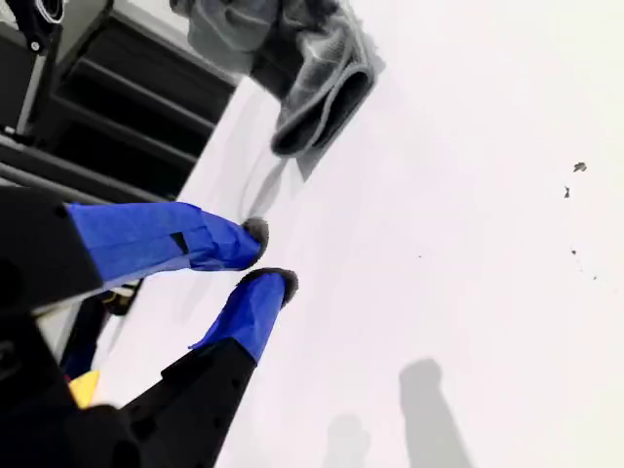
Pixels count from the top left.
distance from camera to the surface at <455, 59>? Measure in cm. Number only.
19.6
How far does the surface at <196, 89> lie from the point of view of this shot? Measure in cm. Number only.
186.5
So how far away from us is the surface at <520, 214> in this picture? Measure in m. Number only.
0.141
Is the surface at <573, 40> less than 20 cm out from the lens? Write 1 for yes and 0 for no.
1
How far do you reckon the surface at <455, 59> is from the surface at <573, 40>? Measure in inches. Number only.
2.3
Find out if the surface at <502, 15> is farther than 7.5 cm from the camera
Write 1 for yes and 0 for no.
1
